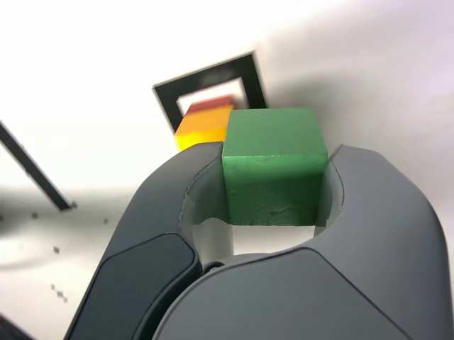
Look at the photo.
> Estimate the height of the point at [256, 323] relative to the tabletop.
22.4 cm
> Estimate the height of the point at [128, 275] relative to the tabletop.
21.1 cm
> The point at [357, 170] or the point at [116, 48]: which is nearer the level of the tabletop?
the point at [116, 48]
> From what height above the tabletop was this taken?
25.1 cm
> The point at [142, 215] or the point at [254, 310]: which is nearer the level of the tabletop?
the point at [142, 215]
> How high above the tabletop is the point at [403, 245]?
20.7 cm
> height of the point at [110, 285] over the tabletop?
21.4 cm
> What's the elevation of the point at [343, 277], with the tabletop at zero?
21.5 cm
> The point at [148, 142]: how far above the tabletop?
0.0 cm
